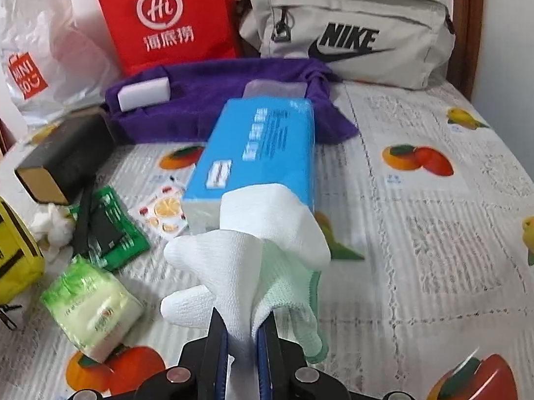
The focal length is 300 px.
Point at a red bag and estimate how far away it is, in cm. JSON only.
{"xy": [166, 2], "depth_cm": 39.0}
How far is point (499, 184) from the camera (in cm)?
24.1
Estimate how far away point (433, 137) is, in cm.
30.5
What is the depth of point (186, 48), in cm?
46.1
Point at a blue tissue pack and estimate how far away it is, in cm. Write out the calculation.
Pixel: (261, 141)
Endpoints: (196, 165), (313, 165)
Apparent size = 313 - 196 = 117 px
Physical size ≈ 8.7 cm
Depth = focal length * physical size / apparent size = 300 * 8.7 / 117 = 22.3 cm
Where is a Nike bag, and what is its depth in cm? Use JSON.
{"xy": [389, 35], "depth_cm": 34.7}
